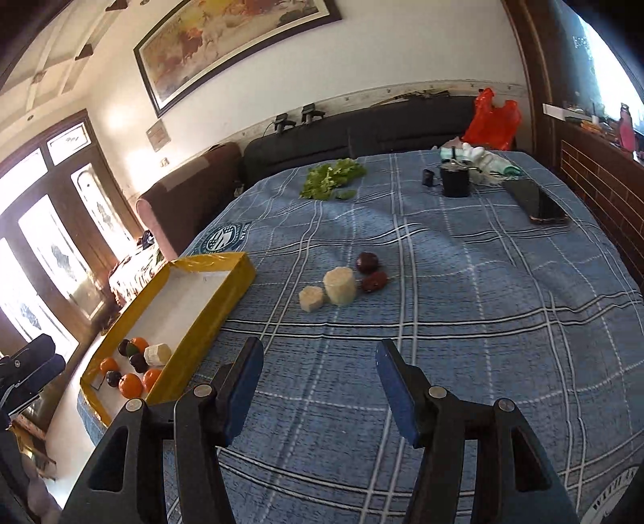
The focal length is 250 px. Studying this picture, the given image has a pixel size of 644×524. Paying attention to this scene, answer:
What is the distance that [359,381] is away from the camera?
19.6 cm

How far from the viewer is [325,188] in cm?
54.2

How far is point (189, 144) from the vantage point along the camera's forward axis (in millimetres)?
1830

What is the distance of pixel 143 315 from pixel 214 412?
1.398ft

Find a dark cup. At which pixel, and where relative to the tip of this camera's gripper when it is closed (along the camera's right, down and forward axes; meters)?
(455,181), offset (0.231, -0.200, 0.218)

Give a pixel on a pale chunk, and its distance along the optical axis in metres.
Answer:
[157, 354], 0.256 metres

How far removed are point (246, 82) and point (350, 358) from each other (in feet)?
6.526

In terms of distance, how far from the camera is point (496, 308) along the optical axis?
0.197 m

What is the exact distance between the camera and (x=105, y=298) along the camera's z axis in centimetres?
217.0

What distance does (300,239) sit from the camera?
39.3cm

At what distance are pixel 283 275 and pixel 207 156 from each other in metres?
1.602

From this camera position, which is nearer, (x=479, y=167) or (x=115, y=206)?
(x=479, y=167)

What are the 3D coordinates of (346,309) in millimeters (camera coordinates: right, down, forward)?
(31, 33, 263)

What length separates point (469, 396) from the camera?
0.151m

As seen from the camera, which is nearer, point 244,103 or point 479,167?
point 479,167

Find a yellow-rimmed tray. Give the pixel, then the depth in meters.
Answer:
[237, 278], 0.328 meters

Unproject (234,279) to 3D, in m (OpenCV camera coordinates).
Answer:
(-0.113, 0.001, 0.323)

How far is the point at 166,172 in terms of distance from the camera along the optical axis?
210.4 cm

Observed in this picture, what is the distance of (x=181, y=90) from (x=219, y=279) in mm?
2183

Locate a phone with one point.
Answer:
(537,201)

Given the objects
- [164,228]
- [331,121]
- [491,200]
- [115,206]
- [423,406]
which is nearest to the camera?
[423,406]
